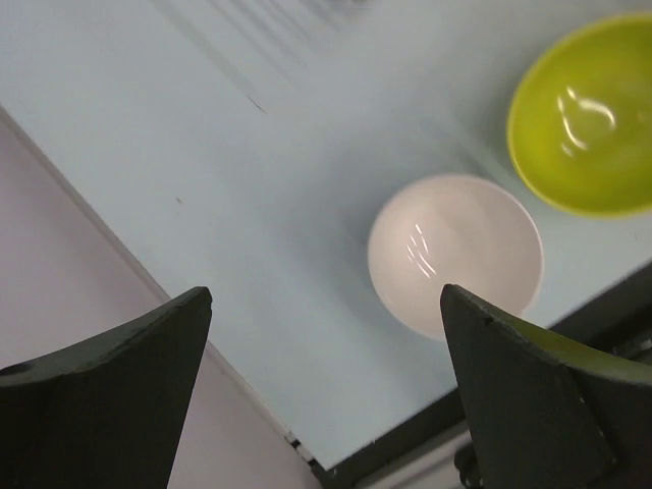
What's the along-axis gap between the gripper tips and the white bowl near (451, 228)?
Answer: 14 centimetres.
Distance from the jaw tips to the lime-green bowl near (581, 114) along the approach axis?
Answer: 17 centimetres.
Which direction and how far sideways to align the fingertips with the lime-green bowl near (581, 114)?
Answer: Right by 18 centimetres.
what sideways move puts the gripper in line with the white bowl near (451, 228)?
Answer: Right by 10 centimetres.
